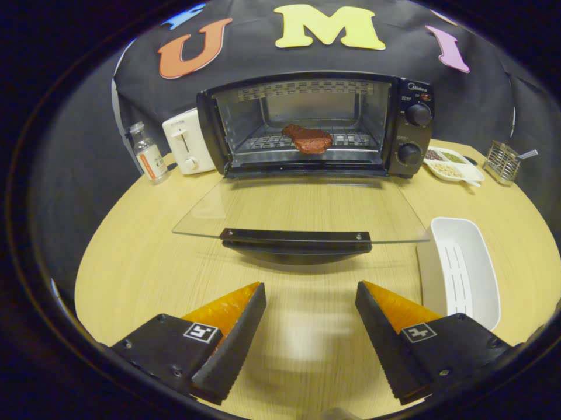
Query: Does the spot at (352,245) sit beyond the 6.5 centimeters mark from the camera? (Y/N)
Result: Y
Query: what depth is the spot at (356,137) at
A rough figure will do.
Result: 31 centimeters
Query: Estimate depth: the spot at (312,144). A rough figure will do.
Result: 26 centimeters
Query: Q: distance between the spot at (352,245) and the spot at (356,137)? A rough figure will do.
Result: 27 centimeters
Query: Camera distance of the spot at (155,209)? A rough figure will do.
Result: 32 centimeters
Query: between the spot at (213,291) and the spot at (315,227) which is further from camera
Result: The spot at (315,227)
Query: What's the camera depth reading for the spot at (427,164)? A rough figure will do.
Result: 28 centimeters
